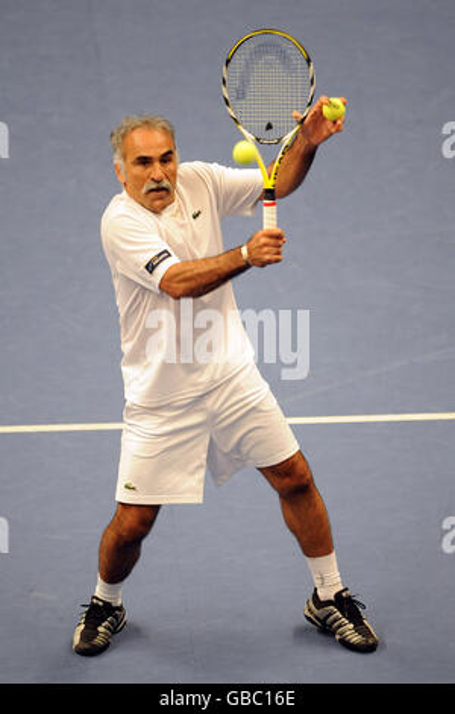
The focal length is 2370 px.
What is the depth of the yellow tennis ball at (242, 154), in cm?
855.5
